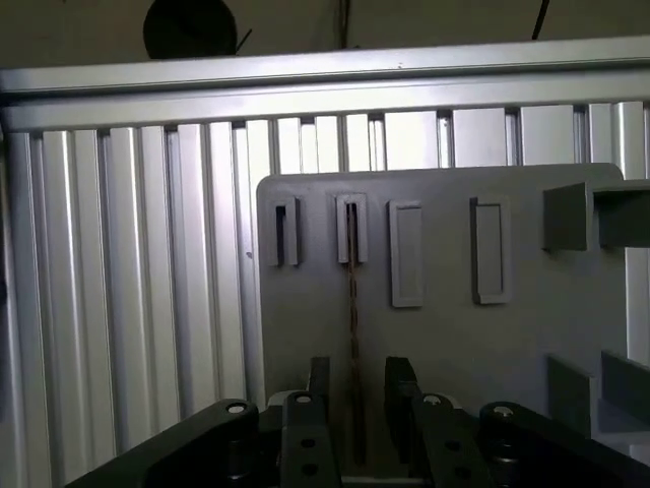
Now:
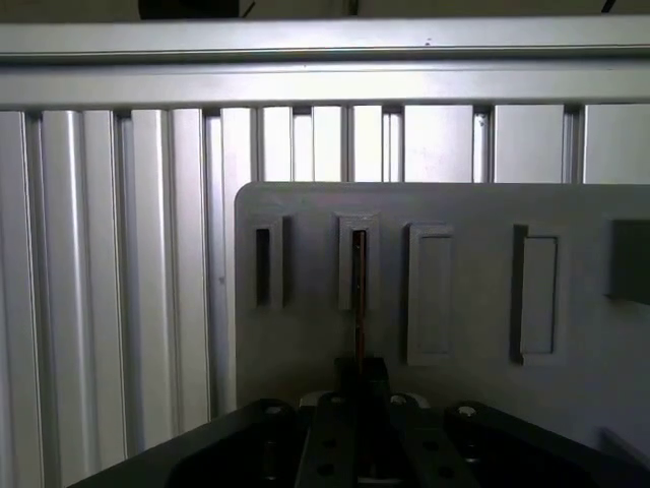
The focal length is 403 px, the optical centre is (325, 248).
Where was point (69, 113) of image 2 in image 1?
[130, 129]
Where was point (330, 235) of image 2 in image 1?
[330, 210]
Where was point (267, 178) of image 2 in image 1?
[282, 172]
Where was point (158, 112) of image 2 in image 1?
[198, 126]
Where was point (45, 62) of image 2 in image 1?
[110, 92]
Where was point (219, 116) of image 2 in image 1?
[245, 127]
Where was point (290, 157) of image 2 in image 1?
[300, 156]
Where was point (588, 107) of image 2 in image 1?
[523, 109]
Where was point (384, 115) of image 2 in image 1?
[369, 121]
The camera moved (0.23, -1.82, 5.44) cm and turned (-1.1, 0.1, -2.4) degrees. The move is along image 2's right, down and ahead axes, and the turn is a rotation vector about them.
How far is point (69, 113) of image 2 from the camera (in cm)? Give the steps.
In image 1: (130, 129)
Lens distortion: small
Corrected for the turn = (130, 129) rotated by (1.1, -0.1, 2.4) degrees = (133, 112)
Disparity in x = 133 - 69 = 64 px
Pixels from centre = 133 - 325 = -192 px
Depth = (focal length * move right - pixels from centre * move ahead) / disparity = (403 * 0.23 - (-192) * 5.44) / 64 = (92.69 - (-1044.48)) / 64 = 1137.17 / 64 = 17.8 cm
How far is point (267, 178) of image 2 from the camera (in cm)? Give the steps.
In image 1: (282, 172)
Lens distortion: small
Corrected for the turn = (282, 172) rotated by (1.1, -0.1, 2.4) degrees = (285, 162)
Disparity in x = 285 - 267 = 18 px
Pixels from centre = 285 - 325 = -40 px
Depth = (focal length * move right - pixels from centre * move ahead) / disparity = (403 * 0.23 - (-40) * 5.44) / 18 = (92.69 - (-217.6)) / 18 = 310.29 / 18 = 17.2 cm
